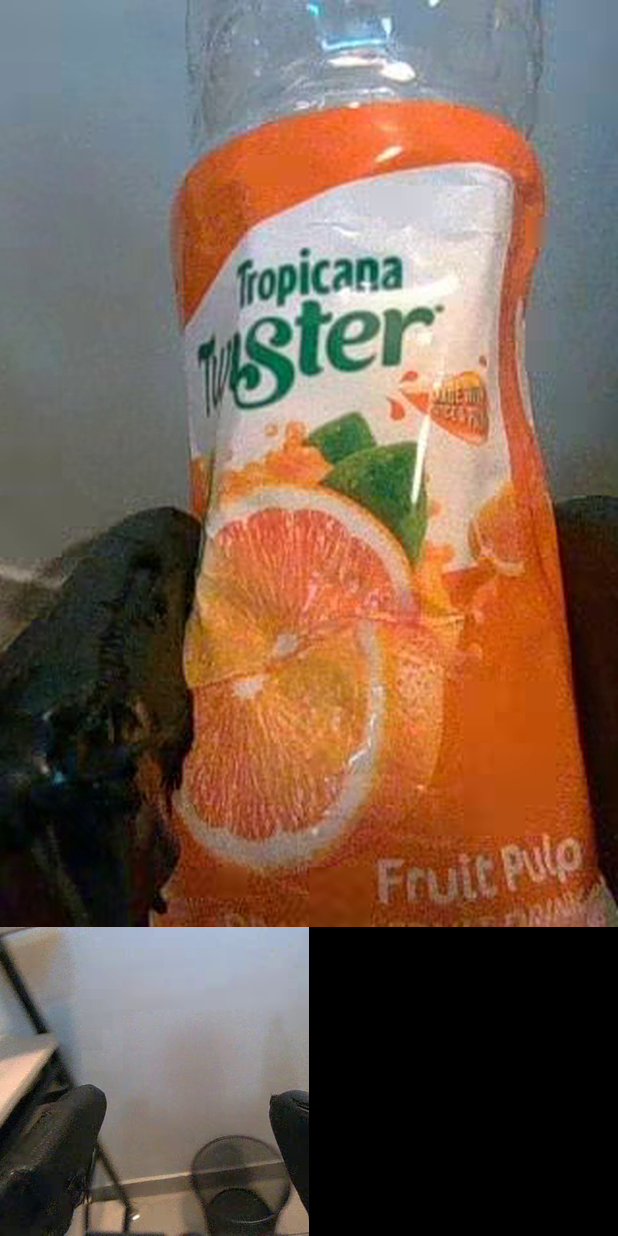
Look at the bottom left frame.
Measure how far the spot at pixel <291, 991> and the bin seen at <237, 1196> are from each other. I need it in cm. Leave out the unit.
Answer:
64.2
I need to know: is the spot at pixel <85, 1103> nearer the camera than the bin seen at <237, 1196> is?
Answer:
yes
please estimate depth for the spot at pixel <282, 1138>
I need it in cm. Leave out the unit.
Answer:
8.9
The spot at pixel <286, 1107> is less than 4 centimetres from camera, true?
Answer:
no
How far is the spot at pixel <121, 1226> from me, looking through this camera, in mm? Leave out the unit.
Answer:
830
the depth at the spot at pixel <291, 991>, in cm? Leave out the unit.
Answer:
53.7
